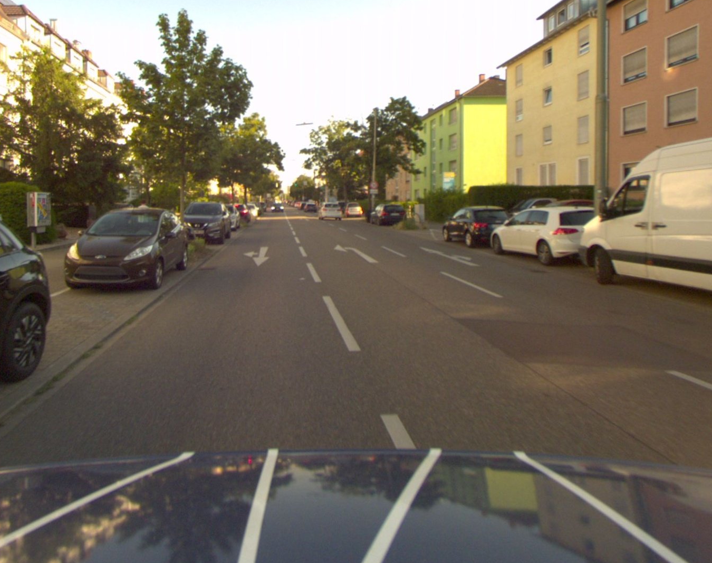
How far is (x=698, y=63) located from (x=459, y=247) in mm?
14309

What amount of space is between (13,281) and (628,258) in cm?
969

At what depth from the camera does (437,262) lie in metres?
14.4

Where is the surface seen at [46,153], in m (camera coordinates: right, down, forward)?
(-11.59, -4.64, 15.77)

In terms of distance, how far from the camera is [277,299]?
336 inches

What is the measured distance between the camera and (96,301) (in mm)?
7824

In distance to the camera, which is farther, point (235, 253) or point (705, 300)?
point (235, 253)

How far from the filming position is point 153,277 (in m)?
8.10

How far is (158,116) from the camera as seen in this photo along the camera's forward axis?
11527 mm

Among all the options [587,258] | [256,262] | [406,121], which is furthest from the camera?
[406,121]

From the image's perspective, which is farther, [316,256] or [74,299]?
[316,256]

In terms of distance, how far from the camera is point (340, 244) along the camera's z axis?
1843cm

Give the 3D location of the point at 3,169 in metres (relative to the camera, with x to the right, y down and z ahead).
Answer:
(-15.95, -4.87, 18.85)

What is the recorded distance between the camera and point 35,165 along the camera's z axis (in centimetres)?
1672

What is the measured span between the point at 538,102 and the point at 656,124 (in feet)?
37.8

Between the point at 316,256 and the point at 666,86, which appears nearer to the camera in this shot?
the point at 316,256

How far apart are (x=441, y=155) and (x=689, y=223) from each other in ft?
162

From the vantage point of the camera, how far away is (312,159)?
52.2m

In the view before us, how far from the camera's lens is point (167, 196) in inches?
1606

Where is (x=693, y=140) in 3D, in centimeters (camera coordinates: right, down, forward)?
(1466, -644, 2364)

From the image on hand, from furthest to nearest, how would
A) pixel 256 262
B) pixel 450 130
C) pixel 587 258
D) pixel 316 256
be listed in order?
pixel 450 130, pixel 316 256, pixel 256 262, pixel 587 258

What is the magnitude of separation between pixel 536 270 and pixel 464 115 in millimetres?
38781

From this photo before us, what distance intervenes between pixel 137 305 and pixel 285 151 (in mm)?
36226
